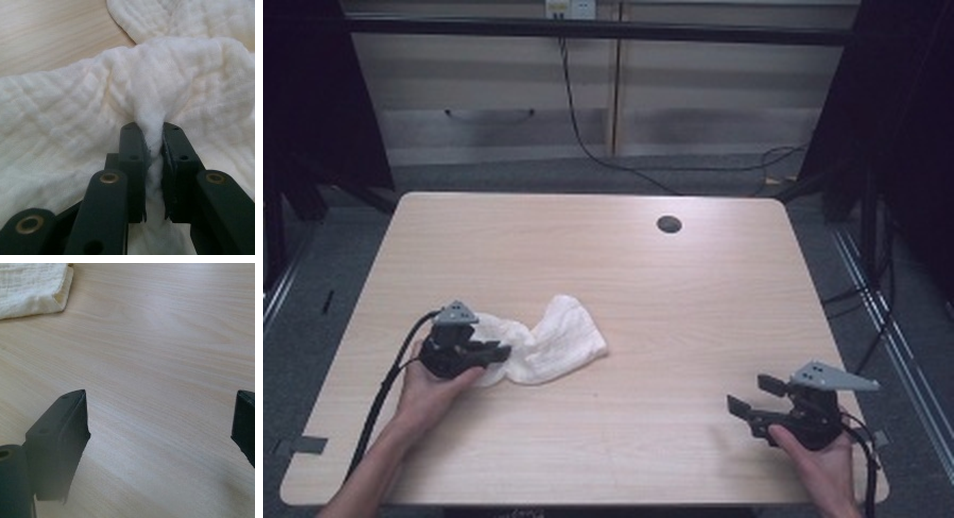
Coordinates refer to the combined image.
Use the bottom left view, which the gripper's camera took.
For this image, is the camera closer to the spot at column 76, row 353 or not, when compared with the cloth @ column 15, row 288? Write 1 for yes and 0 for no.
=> 1
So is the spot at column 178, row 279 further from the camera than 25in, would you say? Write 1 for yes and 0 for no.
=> 0
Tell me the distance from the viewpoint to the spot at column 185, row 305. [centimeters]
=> about 22.3cm
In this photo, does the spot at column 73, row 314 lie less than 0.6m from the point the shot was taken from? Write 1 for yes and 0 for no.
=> 1
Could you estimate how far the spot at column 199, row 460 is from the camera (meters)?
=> about 0.129m
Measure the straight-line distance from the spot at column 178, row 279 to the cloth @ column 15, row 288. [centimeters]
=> about 21.2cm
